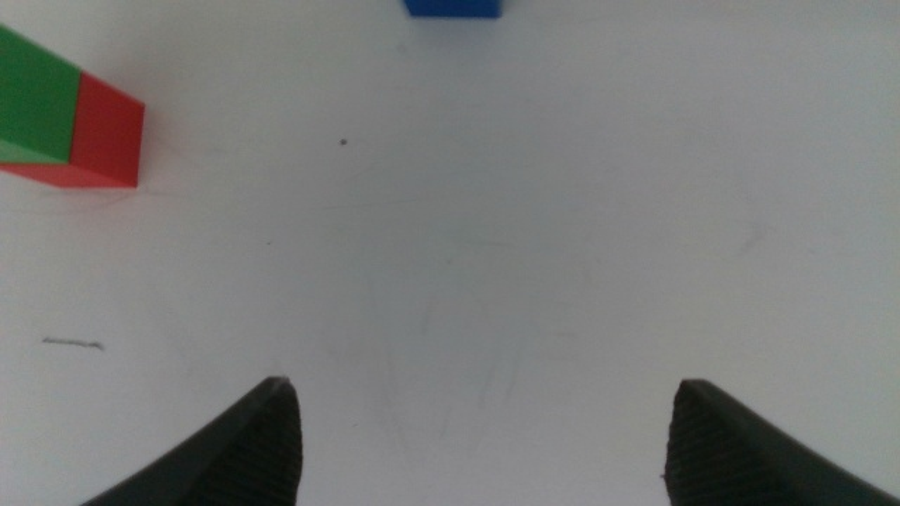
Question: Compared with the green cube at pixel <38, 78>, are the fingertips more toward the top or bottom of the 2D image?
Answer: bottom

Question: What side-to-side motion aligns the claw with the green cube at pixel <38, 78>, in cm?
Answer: 18.7cm left

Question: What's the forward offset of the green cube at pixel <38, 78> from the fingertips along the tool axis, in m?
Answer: 0.185m

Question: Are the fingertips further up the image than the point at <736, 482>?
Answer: yes

